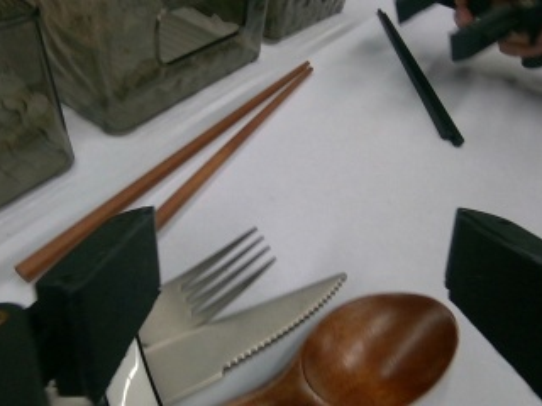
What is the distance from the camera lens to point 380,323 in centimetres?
14.5

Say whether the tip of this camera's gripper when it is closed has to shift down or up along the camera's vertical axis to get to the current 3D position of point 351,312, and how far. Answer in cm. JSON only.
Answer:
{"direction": "down", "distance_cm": 3.7}

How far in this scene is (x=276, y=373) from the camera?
136 mm

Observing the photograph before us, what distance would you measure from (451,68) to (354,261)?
0.277 m

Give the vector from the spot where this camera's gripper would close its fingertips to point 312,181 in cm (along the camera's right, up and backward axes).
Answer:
(1.4, 1.9, -9.9)

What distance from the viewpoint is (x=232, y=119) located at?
0.769 feet

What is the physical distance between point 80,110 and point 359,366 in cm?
19.6

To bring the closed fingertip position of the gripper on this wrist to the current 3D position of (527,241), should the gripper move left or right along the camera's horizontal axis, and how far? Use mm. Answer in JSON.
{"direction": "right", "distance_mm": 42}

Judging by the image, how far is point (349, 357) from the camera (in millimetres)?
136

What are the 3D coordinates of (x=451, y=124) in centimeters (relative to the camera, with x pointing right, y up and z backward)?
(13.6, 5.9, -27.5)

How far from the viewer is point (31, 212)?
0.165 metres

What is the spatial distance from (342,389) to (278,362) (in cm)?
2.5

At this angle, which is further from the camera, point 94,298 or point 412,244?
point 412,244

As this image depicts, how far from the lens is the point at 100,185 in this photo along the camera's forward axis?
0.598 ft

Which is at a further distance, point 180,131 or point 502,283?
point 180,131

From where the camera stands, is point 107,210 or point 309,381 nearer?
point 309,381

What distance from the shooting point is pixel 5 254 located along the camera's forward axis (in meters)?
0.149

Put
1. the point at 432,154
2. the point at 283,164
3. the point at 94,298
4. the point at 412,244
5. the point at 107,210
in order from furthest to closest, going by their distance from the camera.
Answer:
the point at 432,154
the point at 283,164
the point at 412,244
the point at 107,210
the point at 94,298

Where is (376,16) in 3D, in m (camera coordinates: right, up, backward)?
(0.121, 0.214, -0.417)

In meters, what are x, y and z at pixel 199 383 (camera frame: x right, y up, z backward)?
(-0.025, -0.063, -0.128)

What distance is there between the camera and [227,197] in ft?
0.629

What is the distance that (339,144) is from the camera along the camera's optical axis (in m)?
0.241

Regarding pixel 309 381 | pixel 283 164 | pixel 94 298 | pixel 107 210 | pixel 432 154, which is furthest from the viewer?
pixel 432 154

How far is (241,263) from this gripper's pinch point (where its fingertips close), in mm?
63

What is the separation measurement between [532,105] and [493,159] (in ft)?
0.404

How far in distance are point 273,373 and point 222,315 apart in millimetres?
29
